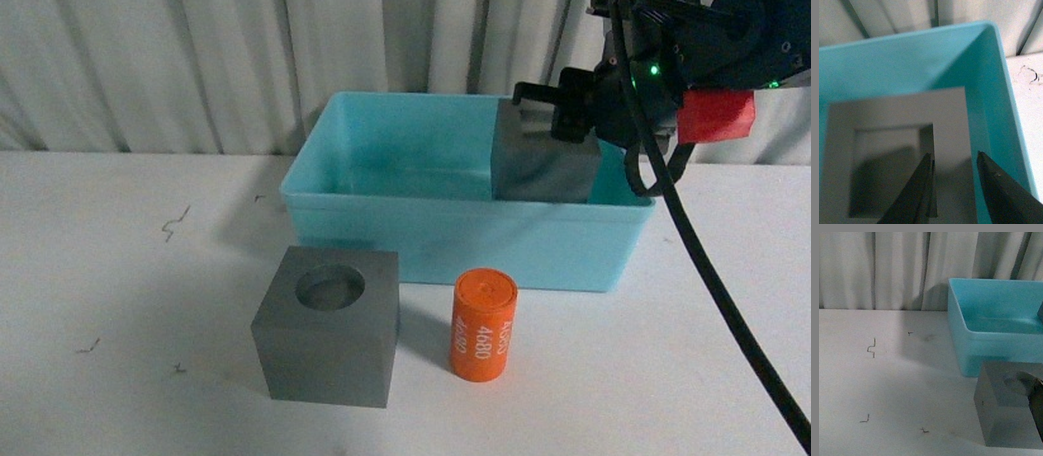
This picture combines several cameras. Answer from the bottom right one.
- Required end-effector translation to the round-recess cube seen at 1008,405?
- 13.4 cm right / 17.6 cm down / 15.2 cm forward
